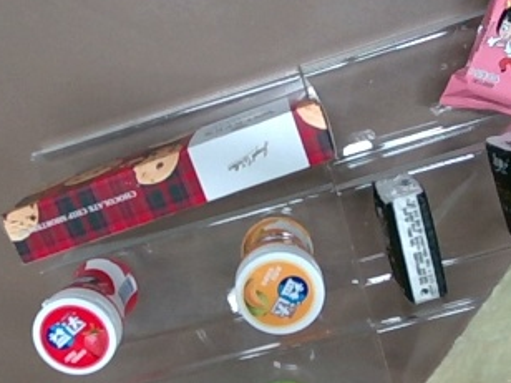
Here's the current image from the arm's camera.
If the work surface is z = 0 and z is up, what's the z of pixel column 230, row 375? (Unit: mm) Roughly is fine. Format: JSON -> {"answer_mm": 146}
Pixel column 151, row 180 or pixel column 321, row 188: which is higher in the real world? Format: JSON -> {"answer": "pixel column 151, row 180"}
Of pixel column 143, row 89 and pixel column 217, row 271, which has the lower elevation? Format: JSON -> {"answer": "pixel column 143, row 89"}
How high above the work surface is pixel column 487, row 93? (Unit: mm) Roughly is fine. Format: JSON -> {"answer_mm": 62}
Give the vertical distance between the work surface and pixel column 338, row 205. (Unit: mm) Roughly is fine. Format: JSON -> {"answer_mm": 23}
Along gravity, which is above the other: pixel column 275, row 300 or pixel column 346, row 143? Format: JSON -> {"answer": "pixel column 275, row 300"}
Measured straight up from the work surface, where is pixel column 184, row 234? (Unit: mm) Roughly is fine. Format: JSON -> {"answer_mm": 34}
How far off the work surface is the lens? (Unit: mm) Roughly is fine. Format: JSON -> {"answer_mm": 535}
